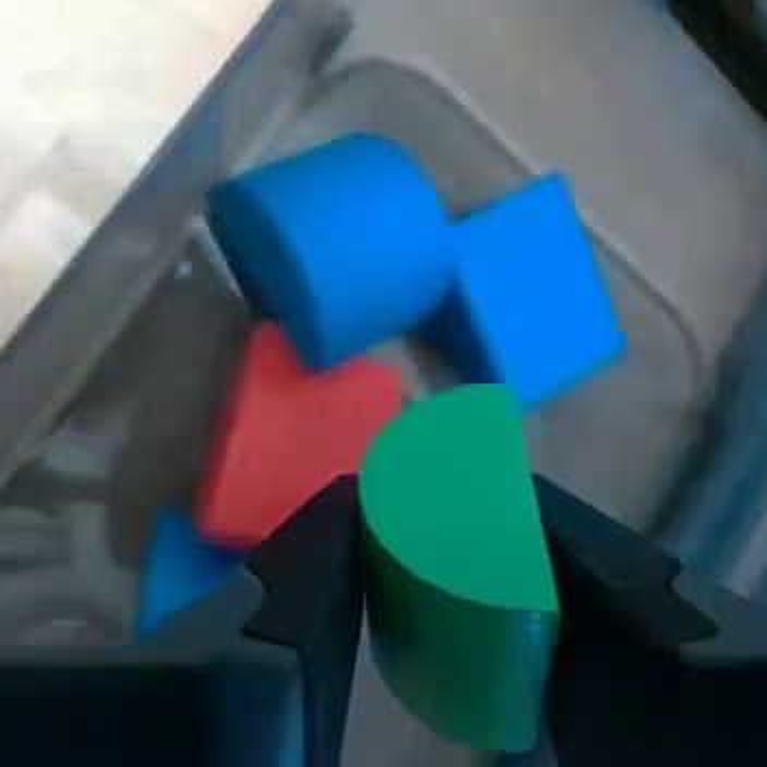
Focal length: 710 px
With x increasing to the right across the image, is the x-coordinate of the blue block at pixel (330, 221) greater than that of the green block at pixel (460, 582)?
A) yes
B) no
B)
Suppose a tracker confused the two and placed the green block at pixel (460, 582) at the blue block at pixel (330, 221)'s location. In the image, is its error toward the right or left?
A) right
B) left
B)
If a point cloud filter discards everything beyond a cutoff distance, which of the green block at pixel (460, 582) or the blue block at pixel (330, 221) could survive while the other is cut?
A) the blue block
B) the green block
B)
